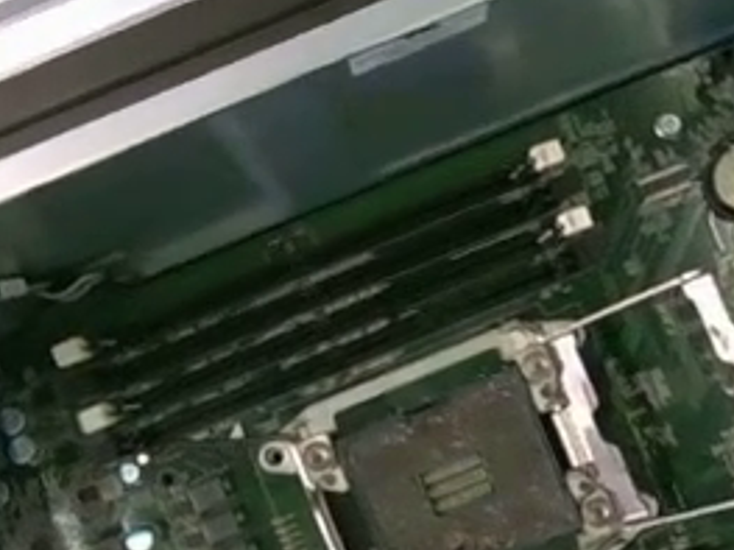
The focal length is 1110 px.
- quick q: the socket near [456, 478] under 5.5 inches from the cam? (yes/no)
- no
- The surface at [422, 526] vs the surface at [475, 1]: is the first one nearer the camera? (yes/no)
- no
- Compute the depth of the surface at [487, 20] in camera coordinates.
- It's 9.2 inches away.
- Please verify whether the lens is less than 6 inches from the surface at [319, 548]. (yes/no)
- no
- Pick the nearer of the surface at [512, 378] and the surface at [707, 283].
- The surface at [707, 283] is nearer.
